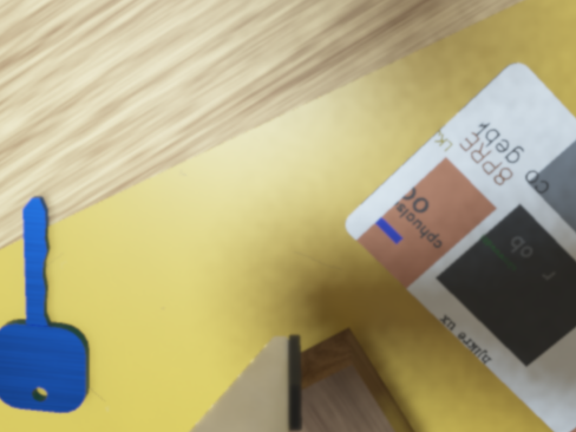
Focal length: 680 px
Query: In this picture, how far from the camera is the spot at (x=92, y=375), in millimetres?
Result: About 175 millimeters from the camera.
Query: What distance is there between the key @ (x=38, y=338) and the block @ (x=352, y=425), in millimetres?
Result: I'd say 80 millimeters.
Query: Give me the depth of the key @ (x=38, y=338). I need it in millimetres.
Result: Roughly 169 millimeters from the viewpoint.
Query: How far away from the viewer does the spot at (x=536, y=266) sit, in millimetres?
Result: 160 millimeters or so.
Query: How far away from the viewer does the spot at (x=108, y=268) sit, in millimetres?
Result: Around 167 millimeters.
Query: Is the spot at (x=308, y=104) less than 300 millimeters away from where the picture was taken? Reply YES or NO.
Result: YES.
